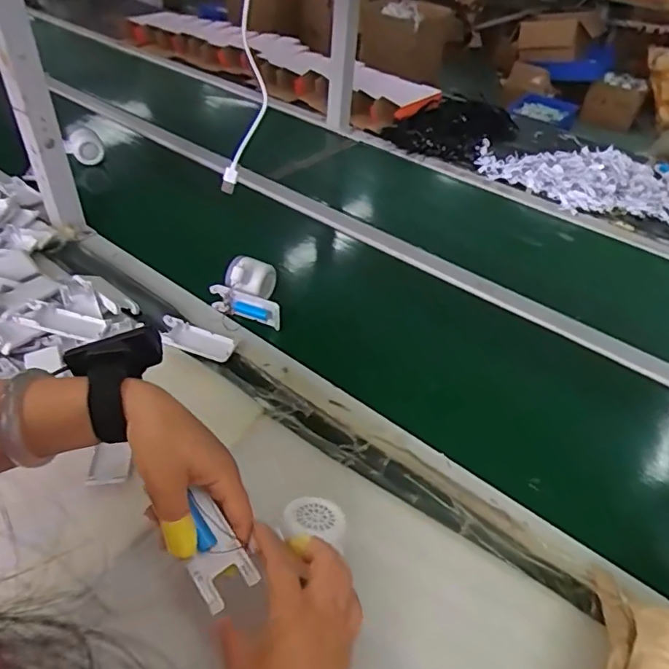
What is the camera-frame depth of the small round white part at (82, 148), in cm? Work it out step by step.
Opposite edges: (64, 146), (104, 146)
Actual size parallel to the image plane ≈ 7.7 cm
Apparent size = 104 − 64 = 40 px
Focal length ≈ 530 px
Distance from the camera = focal length × actual size ÷ apparent size = 530 × 7.7 ÷ 40 = 102.0 cm
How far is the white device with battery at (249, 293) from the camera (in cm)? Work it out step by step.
Opposite edges: (235, 257), (279, 330)
Actual size parallel to the image plane ≈ 11.8 cm
Apparent size = √((279 − 235)² + (330 − 257)²) = 85 px
Distance from the camera = focal length × actual size ÷ apparent size = 530 × 11.8 ÷ 85 = 73.6 cm
